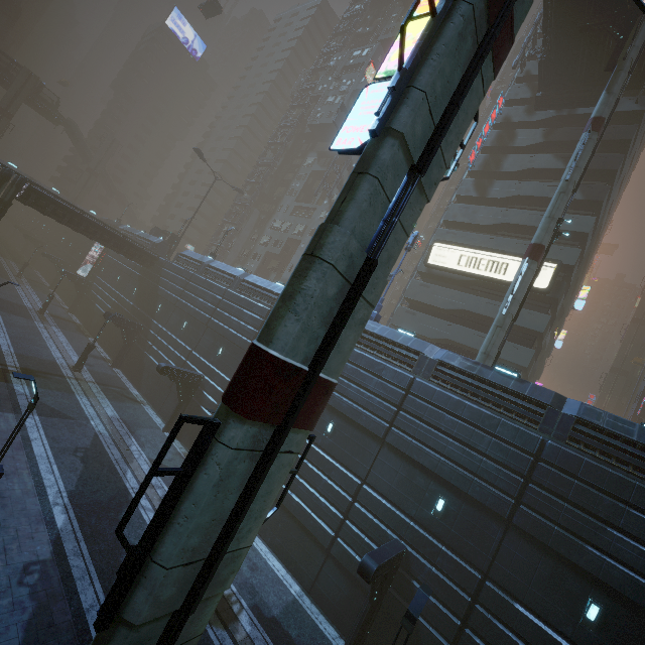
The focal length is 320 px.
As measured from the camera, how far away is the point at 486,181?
3188 cm

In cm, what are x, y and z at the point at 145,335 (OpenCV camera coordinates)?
(-1750, 125, 3191)

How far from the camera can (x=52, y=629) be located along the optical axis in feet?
30.6

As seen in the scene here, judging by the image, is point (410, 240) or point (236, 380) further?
point (410, 240)

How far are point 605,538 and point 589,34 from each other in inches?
1317

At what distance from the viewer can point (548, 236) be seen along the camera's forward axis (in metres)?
18.7

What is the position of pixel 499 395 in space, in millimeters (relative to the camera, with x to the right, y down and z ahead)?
(8317, 3436, 15164)

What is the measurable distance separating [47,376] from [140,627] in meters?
25.2

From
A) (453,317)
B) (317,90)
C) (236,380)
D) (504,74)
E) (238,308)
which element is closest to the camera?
(236,380)

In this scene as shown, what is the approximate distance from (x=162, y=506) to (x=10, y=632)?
9104mm

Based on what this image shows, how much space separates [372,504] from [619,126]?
118ft

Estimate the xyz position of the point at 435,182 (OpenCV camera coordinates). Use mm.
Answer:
(2501, -3079, 7113)

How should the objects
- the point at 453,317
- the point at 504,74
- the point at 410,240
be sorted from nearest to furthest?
the point at 410,240 → the point at 453,317 → the point at 504,74

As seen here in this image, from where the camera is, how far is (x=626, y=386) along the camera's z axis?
168 feet

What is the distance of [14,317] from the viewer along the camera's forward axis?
102 feet

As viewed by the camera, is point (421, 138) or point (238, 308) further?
point (238, 308)

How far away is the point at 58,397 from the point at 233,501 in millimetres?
22646

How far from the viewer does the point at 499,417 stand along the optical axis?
14289 mm

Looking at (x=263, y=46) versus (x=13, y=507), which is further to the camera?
(x=263, y=46)

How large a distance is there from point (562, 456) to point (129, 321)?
34337 millimetres

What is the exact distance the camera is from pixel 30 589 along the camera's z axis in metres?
10.0

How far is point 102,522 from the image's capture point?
1373 centimetres

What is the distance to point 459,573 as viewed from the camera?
42.8 ft
